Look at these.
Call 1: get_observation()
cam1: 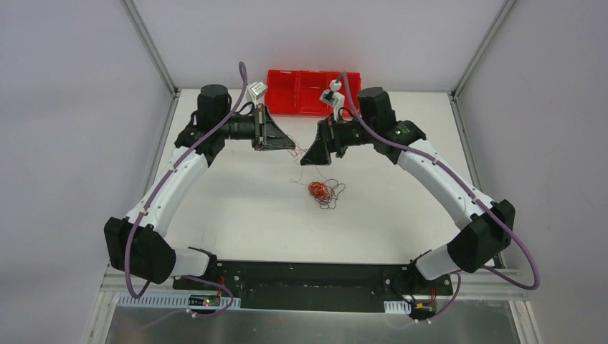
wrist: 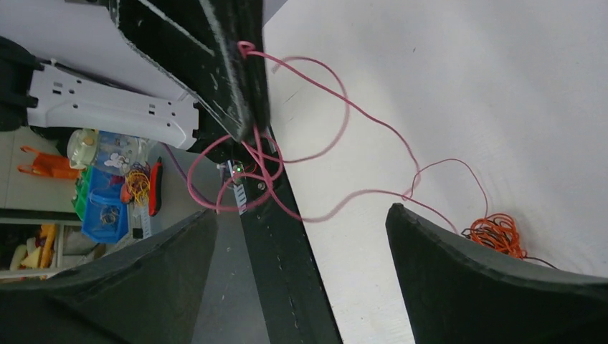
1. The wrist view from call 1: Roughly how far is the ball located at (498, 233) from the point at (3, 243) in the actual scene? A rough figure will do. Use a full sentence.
From the ball located at (498, 233) to the point at (3, 243) it is 297 cm.
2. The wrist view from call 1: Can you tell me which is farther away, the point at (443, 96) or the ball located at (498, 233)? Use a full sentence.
Of the point at (443, 96) and the ball located at (498, 233), the one farther from the camera is the point at (443, 96).
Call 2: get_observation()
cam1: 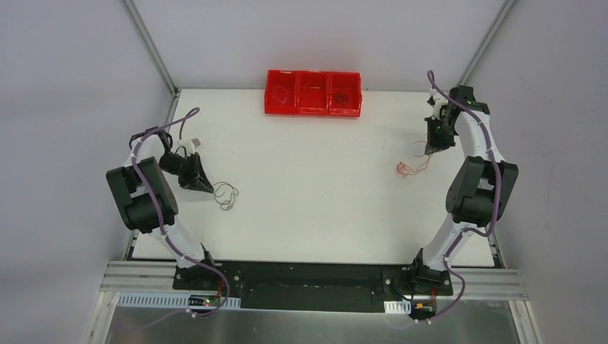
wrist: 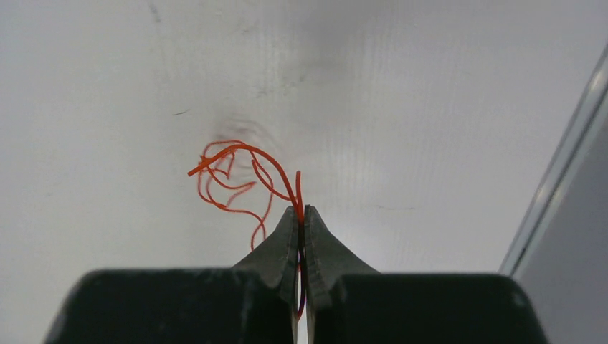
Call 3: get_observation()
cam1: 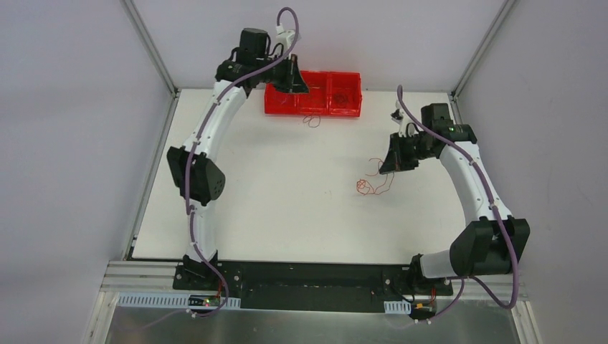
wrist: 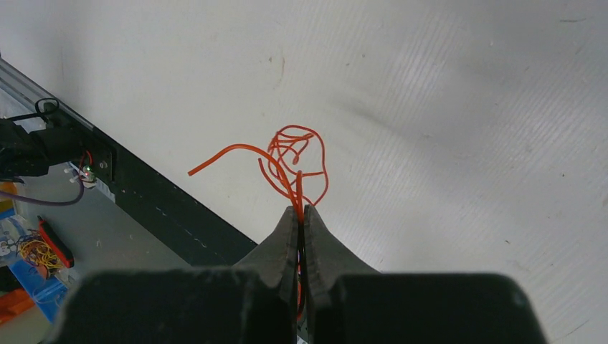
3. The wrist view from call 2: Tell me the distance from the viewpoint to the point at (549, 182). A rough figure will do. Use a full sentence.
Relative to the camera, the point at (549, 182) sits at a depth of 24 cm.
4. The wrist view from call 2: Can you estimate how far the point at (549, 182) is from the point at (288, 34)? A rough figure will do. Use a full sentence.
The distance separating the point at (288, 34) and the point at (549, 182) is roughly 23 cm.
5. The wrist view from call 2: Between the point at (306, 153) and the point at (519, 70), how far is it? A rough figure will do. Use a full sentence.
Measured point to point, the point at (519, 70) and the point at (306, 153) are 16 cm apart.
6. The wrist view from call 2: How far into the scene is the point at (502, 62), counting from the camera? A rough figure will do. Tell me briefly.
The camera depth at the point at (502, 62) is 20 cm.
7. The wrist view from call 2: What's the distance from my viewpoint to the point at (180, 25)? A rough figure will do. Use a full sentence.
The distance from the camera to the point at (180, 25) is 20 cm.
